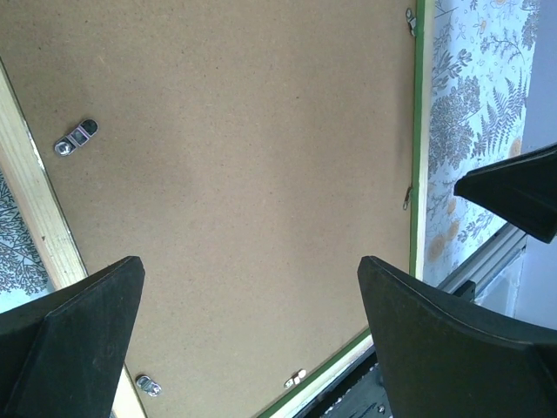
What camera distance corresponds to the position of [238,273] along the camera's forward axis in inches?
10.46

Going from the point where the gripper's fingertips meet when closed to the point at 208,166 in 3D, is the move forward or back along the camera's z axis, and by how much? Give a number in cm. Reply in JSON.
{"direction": "forward", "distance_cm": 7.8}

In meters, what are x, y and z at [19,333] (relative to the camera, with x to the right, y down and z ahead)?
(-0.049, 0.024, 0.068)

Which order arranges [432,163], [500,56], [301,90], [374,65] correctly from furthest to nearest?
[500,56] > [432,163] > [374,65] > [301,90]

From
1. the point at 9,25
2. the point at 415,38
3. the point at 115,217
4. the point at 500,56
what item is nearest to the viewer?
the point at 9,25

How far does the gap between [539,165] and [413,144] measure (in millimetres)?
114

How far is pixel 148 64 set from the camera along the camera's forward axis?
0.197m

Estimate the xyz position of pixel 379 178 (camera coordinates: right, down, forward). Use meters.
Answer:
(0.092, -0.027, 0.348)

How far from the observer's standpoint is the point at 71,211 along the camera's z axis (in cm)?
18.4

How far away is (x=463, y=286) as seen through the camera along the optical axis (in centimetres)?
56.5

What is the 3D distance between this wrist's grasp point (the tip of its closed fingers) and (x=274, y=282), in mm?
147

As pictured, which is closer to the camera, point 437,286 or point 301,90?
point 301,90

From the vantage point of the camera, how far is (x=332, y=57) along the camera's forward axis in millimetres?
273

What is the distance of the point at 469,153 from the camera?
476 mm

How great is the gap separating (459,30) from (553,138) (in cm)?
34.1

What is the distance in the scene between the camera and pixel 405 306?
0.106 meters

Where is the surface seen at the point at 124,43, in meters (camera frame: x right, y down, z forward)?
(-0.079, -0.085, 0.187)

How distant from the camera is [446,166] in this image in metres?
0.445

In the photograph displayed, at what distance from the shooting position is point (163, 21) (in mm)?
196

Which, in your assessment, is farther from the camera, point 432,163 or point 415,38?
point 432,163

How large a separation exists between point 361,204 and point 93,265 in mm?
227

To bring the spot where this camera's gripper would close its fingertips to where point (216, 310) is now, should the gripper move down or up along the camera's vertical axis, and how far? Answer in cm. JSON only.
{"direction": "down", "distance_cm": 5.1}

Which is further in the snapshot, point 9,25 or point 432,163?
point 432,163

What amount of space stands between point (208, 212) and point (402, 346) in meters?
0.156

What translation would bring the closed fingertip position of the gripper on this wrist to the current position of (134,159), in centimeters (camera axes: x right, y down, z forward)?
(-6.7, -4.7, 4.8)

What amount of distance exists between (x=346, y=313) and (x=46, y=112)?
30.1 cm

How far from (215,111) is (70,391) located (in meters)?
0.168
